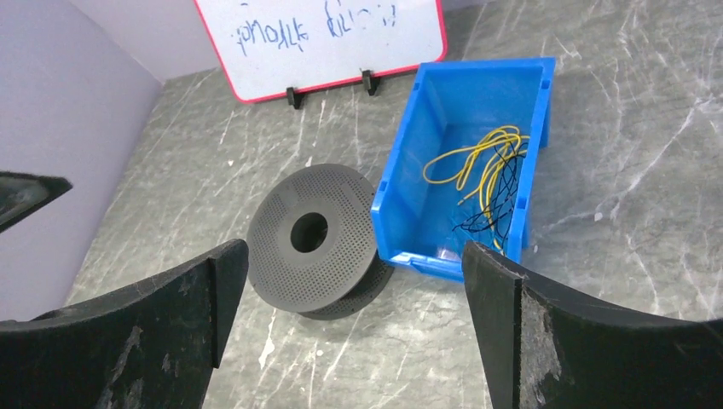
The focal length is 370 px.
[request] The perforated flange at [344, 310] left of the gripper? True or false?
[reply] True
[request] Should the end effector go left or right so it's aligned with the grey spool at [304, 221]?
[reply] Left
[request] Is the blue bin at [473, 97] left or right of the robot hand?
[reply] Right
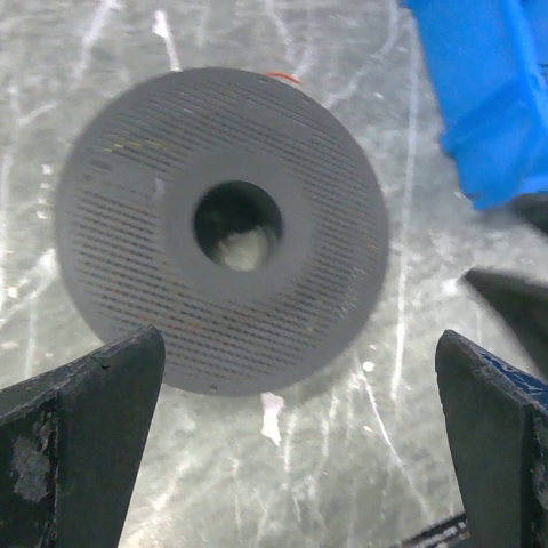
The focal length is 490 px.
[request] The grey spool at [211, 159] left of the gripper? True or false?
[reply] True
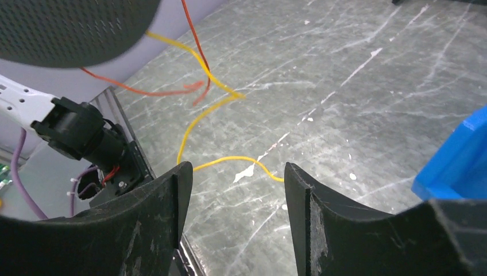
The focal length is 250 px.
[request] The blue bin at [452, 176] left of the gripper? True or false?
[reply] False
